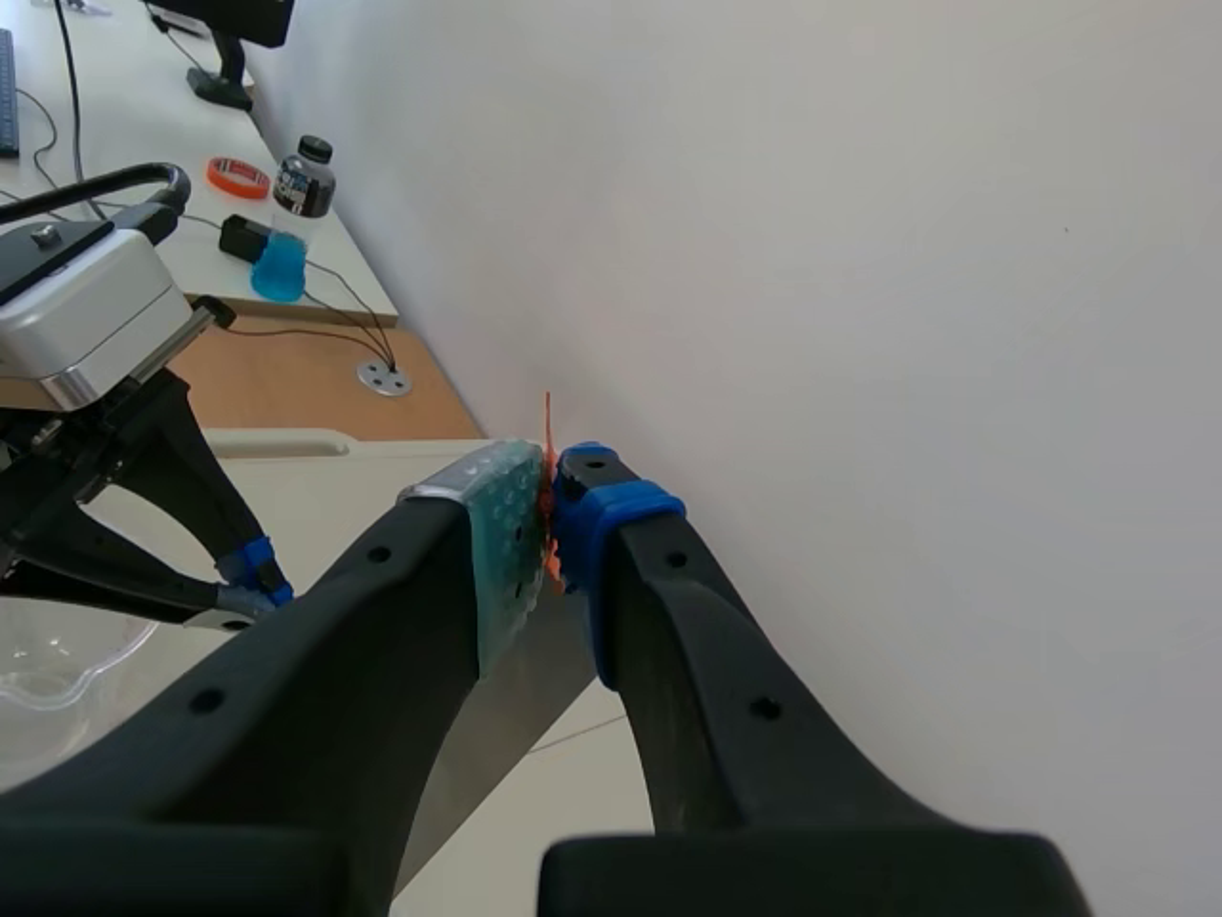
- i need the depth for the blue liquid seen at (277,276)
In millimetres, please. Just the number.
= 1009
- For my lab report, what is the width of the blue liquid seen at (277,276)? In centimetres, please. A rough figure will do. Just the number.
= 7
